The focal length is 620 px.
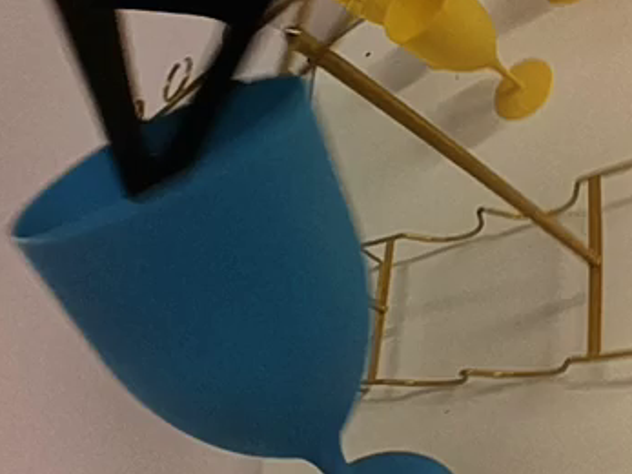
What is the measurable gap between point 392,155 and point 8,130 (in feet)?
1.552

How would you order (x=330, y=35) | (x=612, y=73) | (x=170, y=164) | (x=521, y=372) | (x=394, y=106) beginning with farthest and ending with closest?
(x=330, y=35) > (x=612, y=73) > (x=521, y=372) > (x=394, y=106) > (x=170, y=164)

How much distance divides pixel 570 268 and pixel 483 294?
0.094 m

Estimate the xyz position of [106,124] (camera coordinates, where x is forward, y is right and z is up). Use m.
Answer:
(0.165, -0.059, 0.031)

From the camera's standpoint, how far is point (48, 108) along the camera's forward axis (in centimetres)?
72.2

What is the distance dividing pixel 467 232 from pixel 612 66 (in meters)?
0.219

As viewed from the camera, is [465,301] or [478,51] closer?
[478,51]

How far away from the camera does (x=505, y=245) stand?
0.562 meters

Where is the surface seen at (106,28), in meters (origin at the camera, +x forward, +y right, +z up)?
(0.144, -0.053, 0.052)

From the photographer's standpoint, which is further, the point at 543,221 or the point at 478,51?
the point at 478,51

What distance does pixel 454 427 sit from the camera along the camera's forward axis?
532mm

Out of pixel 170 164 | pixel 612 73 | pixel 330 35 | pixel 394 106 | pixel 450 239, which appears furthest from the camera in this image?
pixel 330 35

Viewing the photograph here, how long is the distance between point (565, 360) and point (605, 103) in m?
0.241

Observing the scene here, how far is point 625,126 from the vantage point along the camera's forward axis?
1.620 ft

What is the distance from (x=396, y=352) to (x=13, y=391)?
1.351 ft

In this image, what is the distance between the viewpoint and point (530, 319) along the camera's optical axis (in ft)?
1.670

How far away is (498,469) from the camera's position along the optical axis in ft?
1.571

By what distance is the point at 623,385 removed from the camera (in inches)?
16.45

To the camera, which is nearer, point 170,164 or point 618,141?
point 170,164

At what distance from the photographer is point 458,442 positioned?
52.2cm

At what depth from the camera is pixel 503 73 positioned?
599 millimetres

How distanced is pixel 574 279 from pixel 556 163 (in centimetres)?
12.1

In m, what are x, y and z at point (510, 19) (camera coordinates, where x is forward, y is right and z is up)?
(0.665, 0.224, 0.253)
